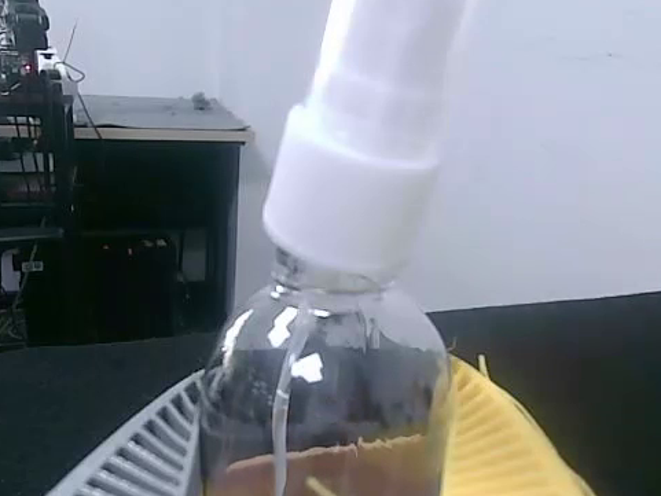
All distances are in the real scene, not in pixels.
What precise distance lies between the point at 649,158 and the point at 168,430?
2.761ft

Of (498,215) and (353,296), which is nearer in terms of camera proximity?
(353,296)

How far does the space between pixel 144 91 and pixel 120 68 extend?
0.096 meters

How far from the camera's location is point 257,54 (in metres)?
1.861

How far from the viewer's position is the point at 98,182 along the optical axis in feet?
5.771

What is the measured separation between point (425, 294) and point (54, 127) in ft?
2.610

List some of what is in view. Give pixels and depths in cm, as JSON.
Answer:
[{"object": "capped bottle", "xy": [325, 451], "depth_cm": 9.1}]

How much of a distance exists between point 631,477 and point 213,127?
1.568 meters

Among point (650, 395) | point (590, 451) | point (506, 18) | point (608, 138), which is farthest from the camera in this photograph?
point (506, 18)

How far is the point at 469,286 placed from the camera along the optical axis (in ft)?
3.791

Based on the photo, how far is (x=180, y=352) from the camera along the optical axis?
0.444 m

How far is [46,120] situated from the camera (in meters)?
1.186

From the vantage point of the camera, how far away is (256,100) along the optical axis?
6.233ft

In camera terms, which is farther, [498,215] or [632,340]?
[498,215]

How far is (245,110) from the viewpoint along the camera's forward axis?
77.23 inches

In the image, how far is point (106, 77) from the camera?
191.1 centimetres

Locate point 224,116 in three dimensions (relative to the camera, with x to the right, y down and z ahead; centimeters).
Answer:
(-32.3, -40.2, 191.6)

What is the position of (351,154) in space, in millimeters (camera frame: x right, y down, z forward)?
(3, -13, 86)
